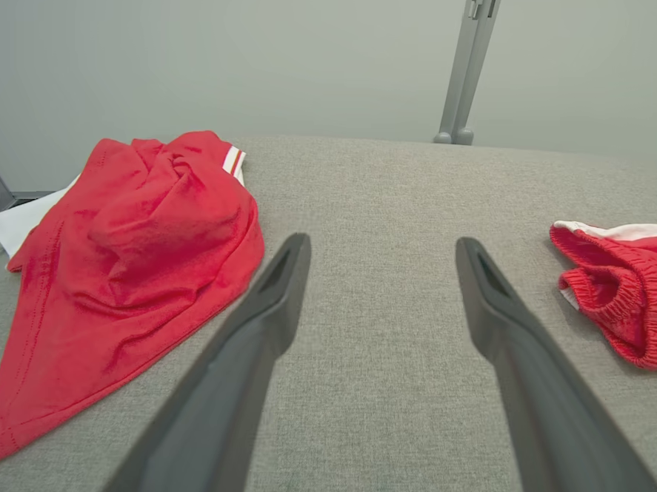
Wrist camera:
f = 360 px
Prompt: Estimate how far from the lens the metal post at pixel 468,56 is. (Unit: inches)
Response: 24.9

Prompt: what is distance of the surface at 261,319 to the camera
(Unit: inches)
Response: 3.1

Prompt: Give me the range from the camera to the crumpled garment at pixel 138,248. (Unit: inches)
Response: 9.7

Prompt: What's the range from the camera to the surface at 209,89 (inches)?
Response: 26.2

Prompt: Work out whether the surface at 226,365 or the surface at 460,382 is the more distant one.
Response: surface at 460,382

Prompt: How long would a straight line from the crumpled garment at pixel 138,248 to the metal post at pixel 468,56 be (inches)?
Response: 25.6

